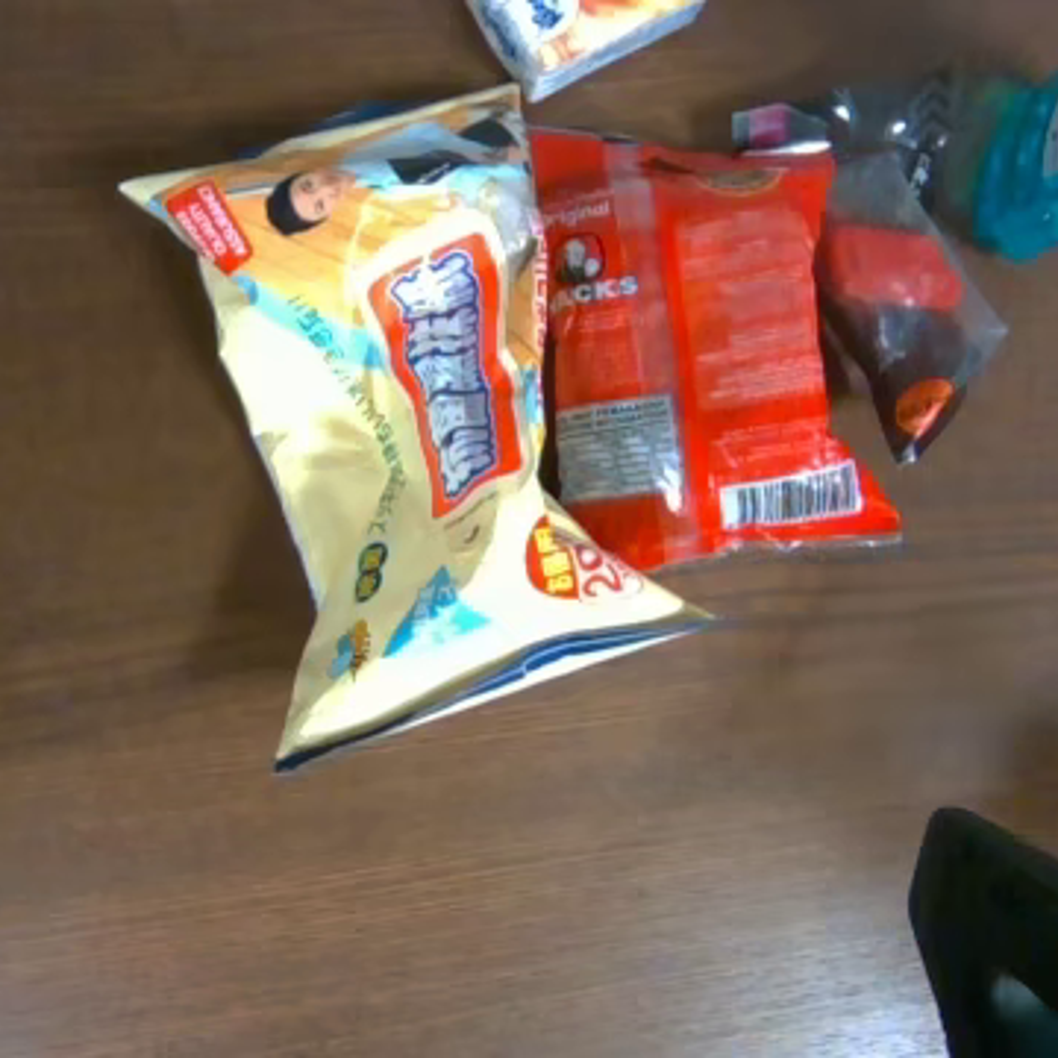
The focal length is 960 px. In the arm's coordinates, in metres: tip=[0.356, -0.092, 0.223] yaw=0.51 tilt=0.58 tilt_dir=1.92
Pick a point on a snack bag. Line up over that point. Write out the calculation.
Snack bag: pixel (362, 233)
Going straight down, the gripper lands at: (380, 717)
Error right in the picture ~ -0.009 m
Error up in the picture ~ 0.143 m
Picture right, in the arm's axes = (cos(yaw), sin(yaw)) = (cos(0.51), sin(0.51)) = (0.873, 0.488)
Picture up, in the arm's axes = (-sin(yaw), cos(yaw)) = (-0.488, 0.873)
Move = error right * picture right + error up * picture up = -0.009 * (0.873, 0.488) + 0.143 * (-0.488, 0.873) = (-0.078, 0.120) m
Goal = tip + move = (0.356, -0.092) + (-0.078, 0.120) = (0.278, 0.028) m
Length of the move = sqrt((-0.078)**2 + 0.120**2) = 0.143 m
Already lined up (within 0.02 m)? 0.143 >= 0.02, so no
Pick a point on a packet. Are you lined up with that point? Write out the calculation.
Packet: pixel (577, 42)
Going straight down, the gripper lands at: (380, 717)
Error right in the picture ~ 0.063 m
Error up in the picture ~ 0.229 m
Picture right, in the arm's axes = (cos(yaw), sin(yaw)) = (cos(0.51), sin(0.51)) = (0.873, 0.488)
Picture up, in the arm's axes = (-sin(yaw), cos(yaw)) = (-0.488, 0.873)
Move = error right * picture right + error up * picture up = 0.063 * (0.873, 0.488) + 0.229 * (-0.488, 0.873) = (-0.057, 0.231) m
Goal = tip + move = (0.356, -0.092) + (-0.057, 0.231) = (0.299, 0.139) m
Length of the move = sqrt((-0.057)**2 + 0.231**2) = 0.238 m
Lined up (within 0.02 m)? 0.238 >= 0.02, so no
